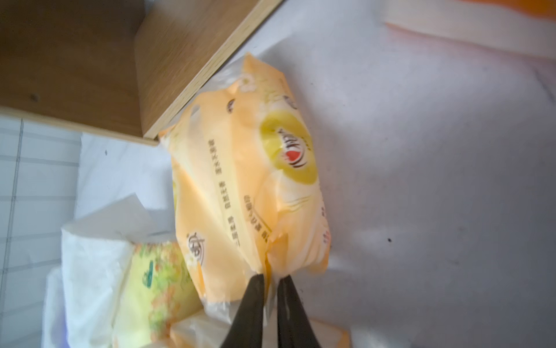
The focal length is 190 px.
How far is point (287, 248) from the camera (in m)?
0.09
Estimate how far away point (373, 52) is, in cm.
10.5
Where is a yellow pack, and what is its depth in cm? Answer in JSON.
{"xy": [252, 225], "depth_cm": 8.9}
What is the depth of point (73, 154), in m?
0.52
